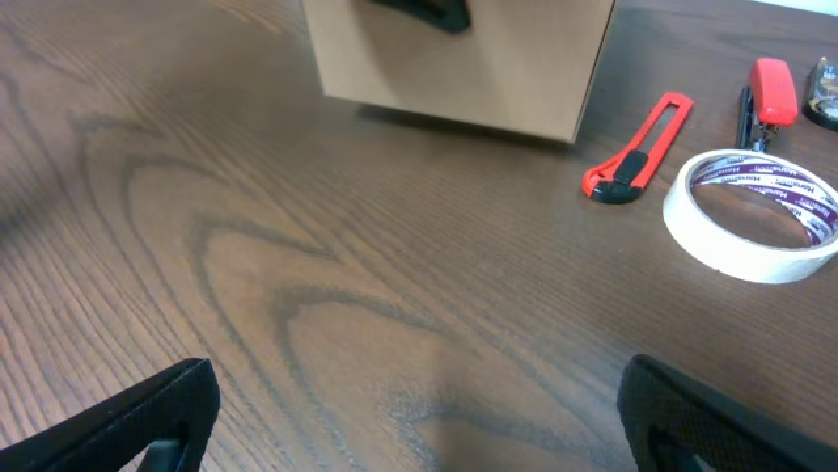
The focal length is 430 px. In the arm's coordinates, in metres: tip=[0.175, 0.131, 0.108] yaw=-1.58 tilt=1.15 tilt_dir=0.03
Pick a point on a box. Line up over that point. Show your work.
Box: pixel (458, 66)
Going straight down, the gripper lands: below the picture
Error right in the picture: about 0.022 m
Error up in the picture: about 0.219 m
Picture right, in the arm's axes = (cos(yaw), sin(yaw)) = (cos(-1.58), sin(-1.58)) = (-0.009, -1.000)
Picture up, in the arm's axes = (-sin(yaw), cos(yaw)) = (1.000, -0.009)
Move = error right * picture right + error up * picture up = 0.022 * (-0.009, -1.000) + 0.219 * (1.000, -0.009) = (0.219, -0.024) m
Target = tip + move = (0.175, 0.131) + (0.219, -0.024) = (0.394, 0.107) m
Length of the move = sqrt(0.219^2 + (-0.024)^2) = 0.220 m
Already lined up (within 0.02 m)? 0.220 >= 0.02, so no
